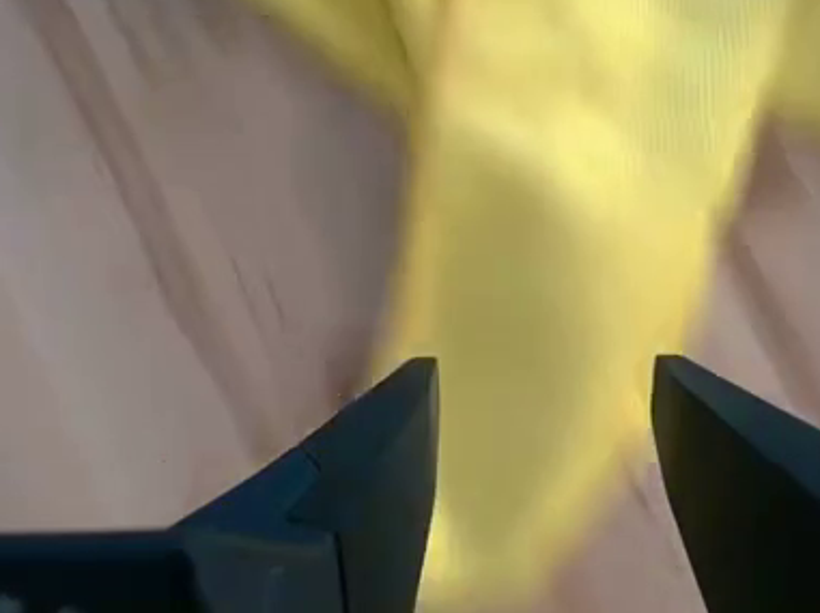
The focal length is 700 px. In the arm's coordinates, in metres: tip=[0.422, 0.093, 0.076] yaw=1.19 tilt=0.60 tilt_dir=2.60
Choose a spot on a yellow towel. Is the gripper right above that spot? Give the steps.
Yellow towel: at (584, 158)
Where the gripper would land: (496, 401)
Gap right in the image ≈ 0.023 m
Gap up in the image ≈ 0.064 m
Image right, in the arm's axes = (cos(yaw), sin(yaw)) = (cos(1.19), sin(1.19)) = (0.372, 0.928)
Image up, in the arm's axes = (-sin(yaw), cos(yaw)) = (-0.928, 0.372)
Move = gap right · image right + gap up · image up = 0.023 · (0.372, 0.928) + 0.064 · (-0.928, 0.372) = (-0.051, 0.045) m
New position = tip + move = (0.422, 0.093) + (-0.051, 0.045) = (0.371, 0.138) m
Distance to move = √((-0.051)² + 0.045²) = 0.068 m
Lined up (within 0.02 m)? 0.068 ≥ 0.02, so no
